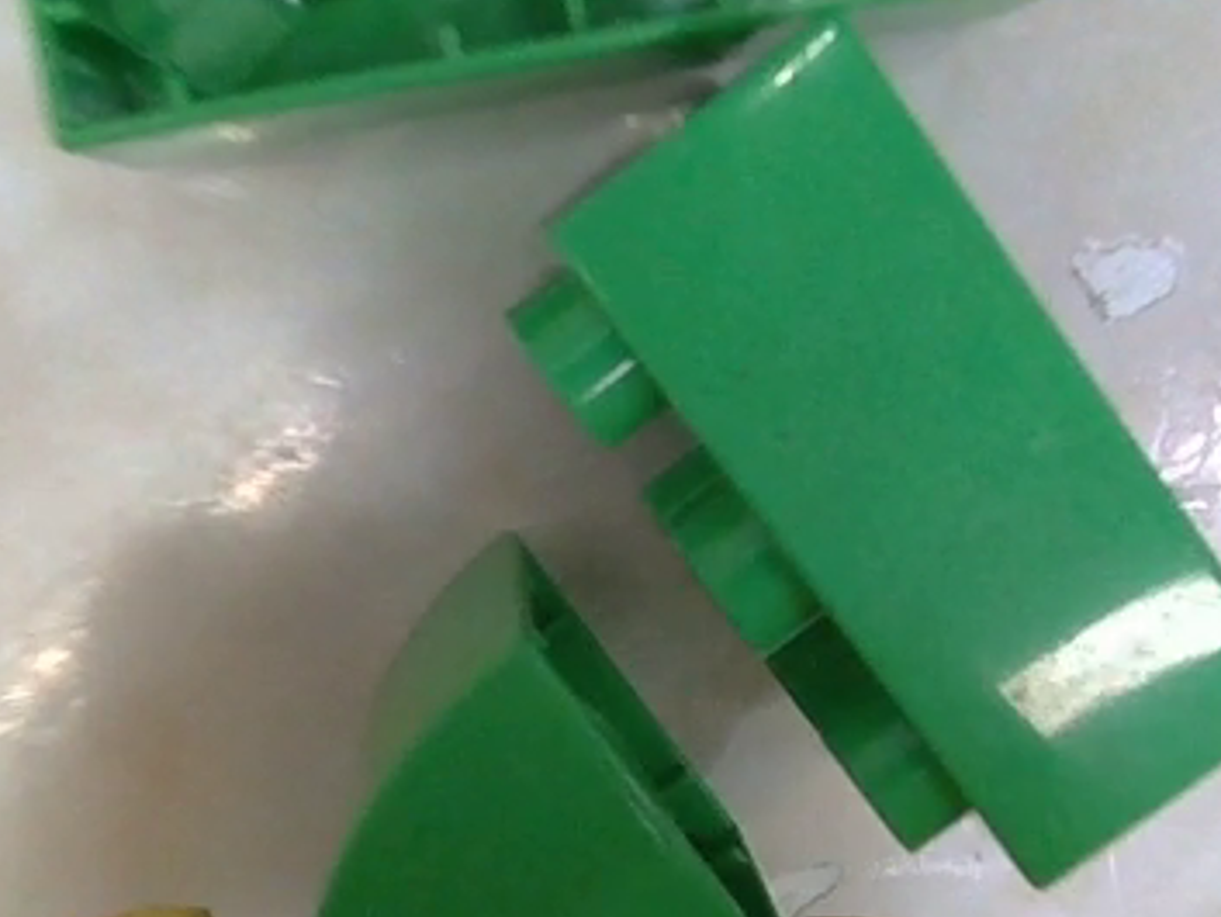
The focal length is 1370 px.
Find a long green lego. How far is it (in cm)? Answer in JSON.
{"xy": [914, 506], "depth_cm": 7.5}
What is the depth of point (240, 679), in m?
0.108
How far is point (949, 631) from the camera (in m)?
0.076
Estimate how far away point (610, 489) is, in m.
0.106
